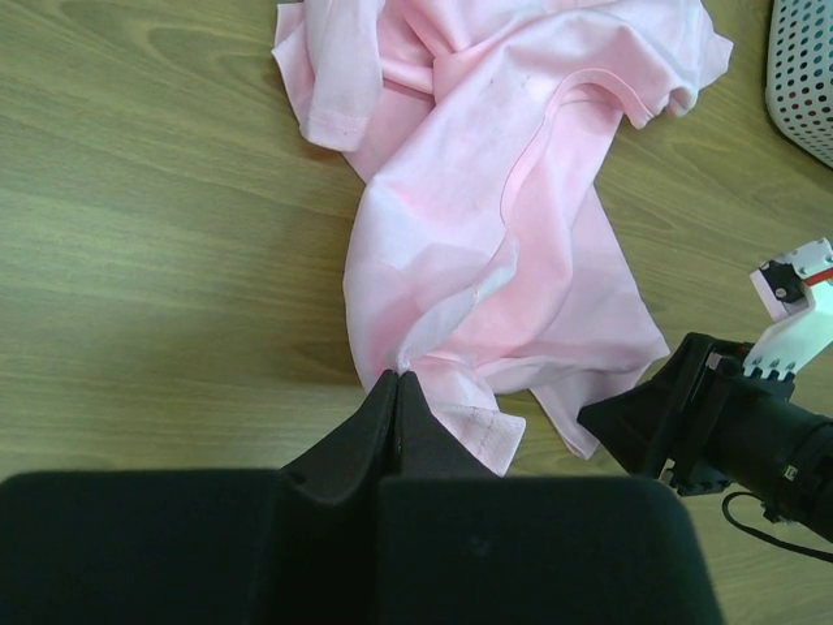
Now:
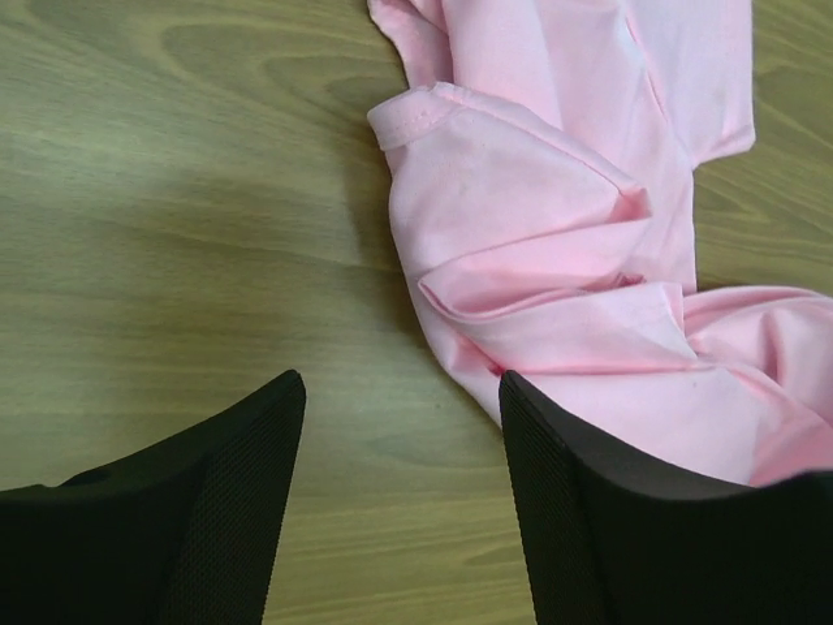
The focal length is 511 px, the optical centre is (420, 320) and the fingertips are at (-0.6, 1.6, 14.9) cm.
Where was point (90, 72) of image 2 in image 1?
[96, 50]
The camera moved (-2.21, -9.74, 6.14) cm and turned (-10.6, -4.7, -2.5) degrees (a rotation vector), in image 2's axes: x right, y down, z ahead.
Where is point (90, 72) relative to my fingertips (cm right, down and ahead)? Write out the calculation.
Same point in image 1: (96, 50)
Lens distortion: small
Without the rotation = (96, 50) rotated by (10.6, 4.7, 2.5) degrees = (131, -82)
Shift in y = -82 - 72 = -154 px
Pixels from centre = -82 - 320 = -402 px
Depth = (focal length * move down - pixels from centre * move ahead) / shift = (511 * (-9.74) - (-402) * 6.14) / (-154) = (-4977.14 - (-2468.28)) / (-154) = -2508.86 / (-154) = 16.3 cm
Right of the camera ~ -10.7 cm
Down from the camera ~ -8.0 cm
From the fingertips = (right, down, depth) - fingertips = (-10.7, -8.0, 16.3) - (-0.6, 1.6, 14.9) = (-10.1, -9.6, 1.4) cm
Between the fingers? no
